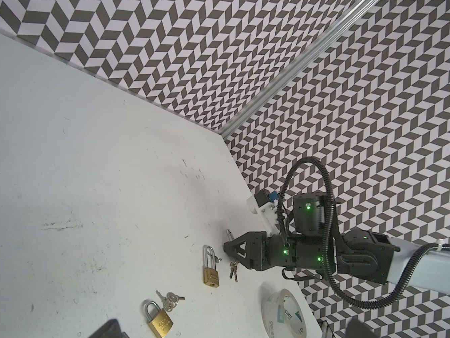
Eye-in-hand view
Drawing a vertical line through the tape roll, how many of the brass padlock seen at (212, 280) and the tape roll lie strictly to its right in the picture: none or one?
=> none
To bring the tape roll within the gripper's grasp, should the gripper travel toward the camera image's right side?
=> yes
